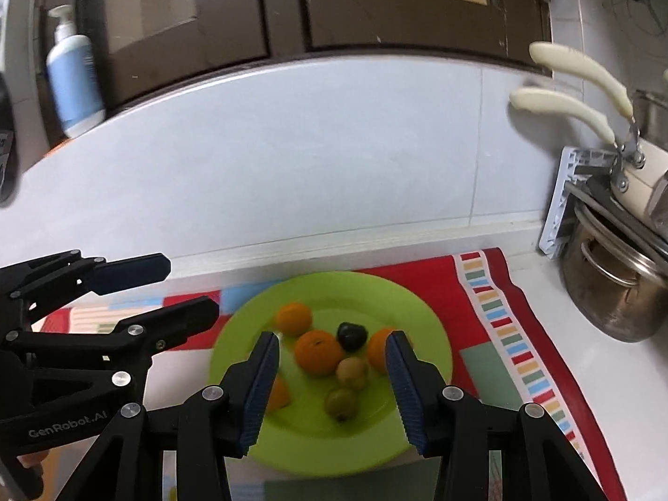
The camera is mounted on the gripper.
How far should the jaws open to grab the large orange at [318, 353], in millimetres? Roughly 40 mm.
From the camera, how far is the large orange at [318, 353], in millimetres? Approximately 227 mm.
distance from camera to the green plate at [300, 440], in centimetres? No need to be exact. The camera is 19 cm from the green plate at [300, 440].
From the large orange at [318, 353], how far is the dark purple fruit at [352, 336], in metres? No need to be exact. About 0.04 m.
